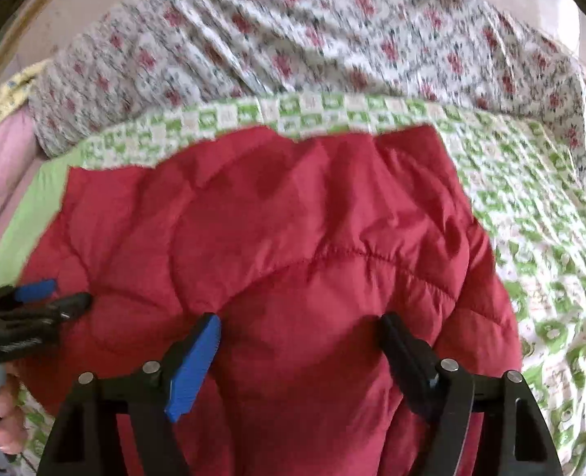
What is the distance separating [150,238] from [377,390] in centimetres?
14.9

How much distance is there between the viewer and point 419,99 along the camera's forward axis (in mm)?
394

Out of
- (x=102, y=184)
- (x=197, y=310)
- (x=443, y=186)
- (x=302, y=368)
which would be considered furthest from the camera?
(x=102, y=184)

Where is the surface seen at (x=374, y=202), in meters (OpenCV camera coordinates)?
(0.045, -0.020, 0.134)

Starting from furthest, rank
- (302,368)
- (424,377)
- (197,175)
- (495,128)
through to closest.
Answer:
(495,128) > (197,175) > (302,368) > (424,377)

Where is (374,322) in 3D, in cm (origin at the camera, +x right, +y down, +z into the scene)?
(3.6, 3.7, 10.1)

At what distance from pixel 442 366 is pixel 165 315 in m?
0.126

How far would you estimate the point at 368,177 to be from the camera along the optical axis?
0.471 ft

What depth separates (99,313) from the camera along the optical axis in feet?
0.377

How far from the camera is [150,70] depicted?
14.31 inches

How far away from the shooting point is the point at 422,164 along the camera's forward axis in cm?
15.8

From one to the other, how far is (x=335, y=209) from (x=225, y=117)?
39.6 cm

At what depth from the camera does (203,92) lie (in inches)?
16.66

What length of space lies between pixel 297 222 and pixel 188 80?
45.9 centimetres

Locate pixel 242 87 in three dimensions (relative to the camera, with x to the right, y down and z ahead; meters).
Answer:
(-0.100, -0.297, 0.424)

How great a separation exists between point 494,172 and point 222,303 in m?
0.398

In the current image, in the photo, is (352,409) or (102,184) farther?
(102,184)

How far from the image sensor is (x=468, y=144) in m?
0.327

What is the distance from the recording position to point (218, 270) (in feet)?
0.385

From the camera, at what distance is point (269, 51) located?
0.374 meters

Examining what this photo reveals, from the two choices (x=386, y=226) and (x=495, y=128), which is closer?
(x=386, y=226)

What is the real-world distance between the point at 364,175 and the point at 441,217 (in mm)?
54

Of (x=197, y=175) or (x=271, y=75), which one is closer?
(x=197, y=175)
